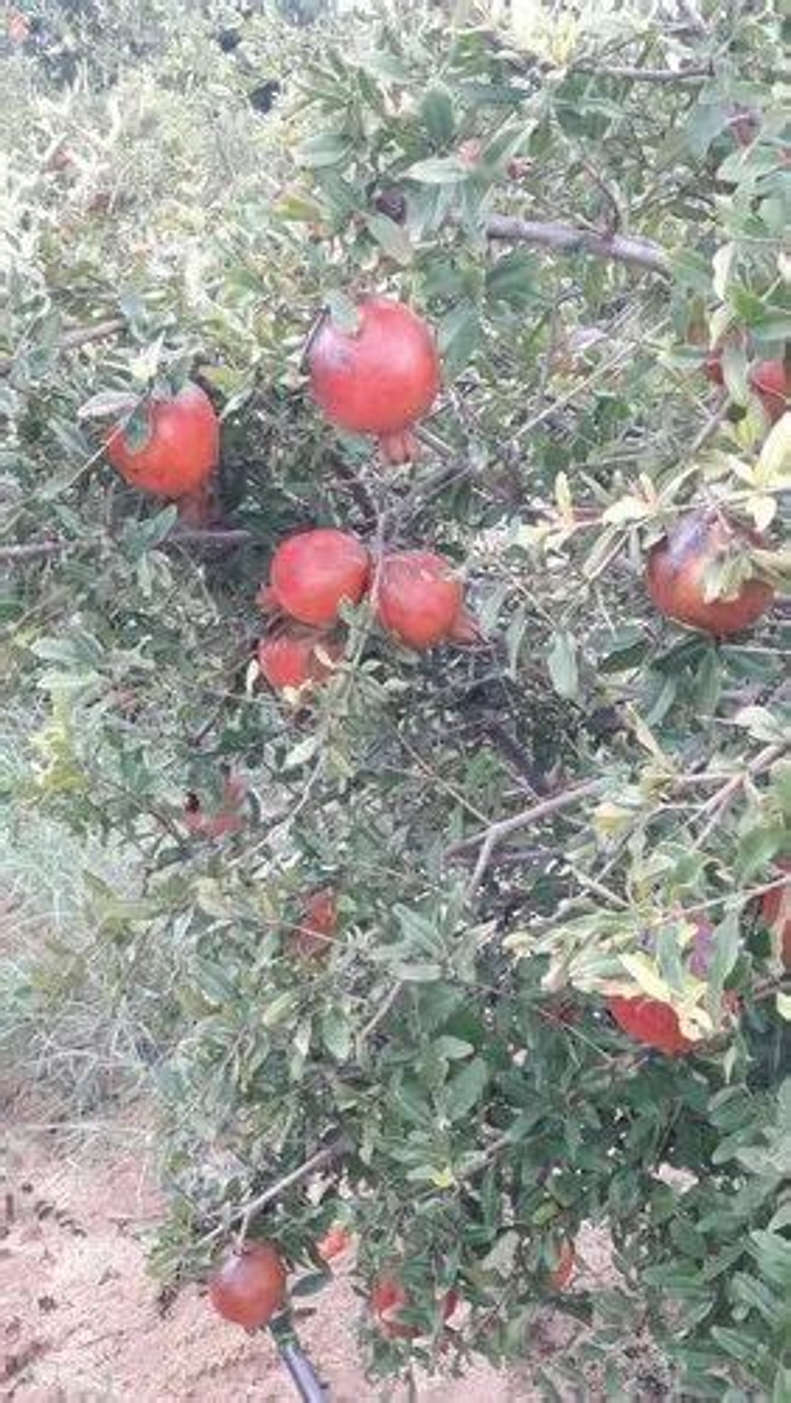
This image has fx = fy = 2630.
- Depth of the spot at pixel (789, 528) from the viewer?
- approx. 160.8 cm
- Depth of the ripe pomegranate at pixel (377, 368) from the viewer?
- approx. 168.1 cm
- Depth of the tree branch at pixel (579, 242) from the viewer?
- approx. 170.0 cm
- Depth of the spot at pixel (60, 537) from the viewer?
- approx. 191.2 cm
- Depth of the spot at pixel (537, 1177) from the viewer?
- approx. 201.3 cm
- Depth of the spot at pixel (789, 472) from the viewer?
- approx. 147.2 cm
